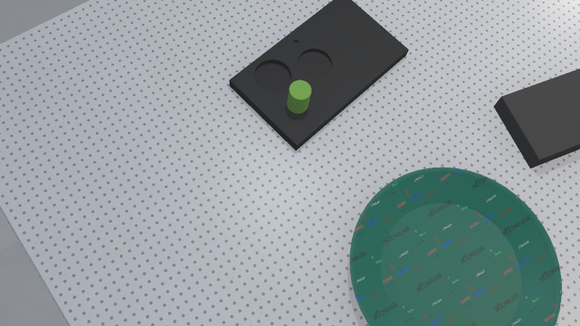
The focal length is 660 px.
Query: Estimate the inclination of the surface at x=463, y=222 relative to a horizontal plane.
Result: 0°
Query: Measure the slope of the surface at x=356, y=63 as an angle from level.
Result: 0°
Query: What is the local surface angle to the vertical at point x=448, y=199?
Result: 66°
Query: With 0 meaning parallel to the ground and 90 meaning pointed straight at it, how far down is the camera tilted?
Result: 67°
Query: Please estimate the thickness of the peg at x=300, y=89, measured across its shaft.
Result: 1.0 inches
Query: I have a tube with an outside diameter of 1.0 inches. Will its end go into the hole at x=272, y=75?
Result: yes
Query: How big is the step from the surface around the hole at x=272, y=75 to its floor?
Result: 0.3 inches
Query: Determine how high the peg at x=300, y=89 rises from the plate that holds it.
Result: 1.4 inches
